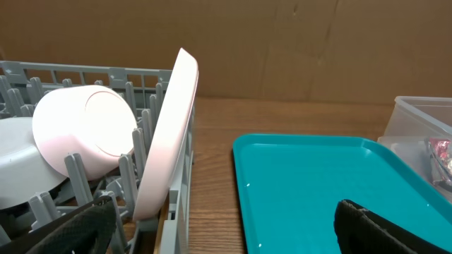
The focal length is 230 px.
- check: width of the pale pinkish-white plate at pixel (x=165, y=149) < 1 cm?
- no
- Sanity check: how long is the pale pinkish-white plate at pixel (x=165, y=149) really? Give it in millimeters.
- 147 mm
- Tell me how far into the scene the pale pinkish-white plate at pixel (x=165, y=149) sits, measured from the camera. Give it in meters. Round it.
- 0.17 m
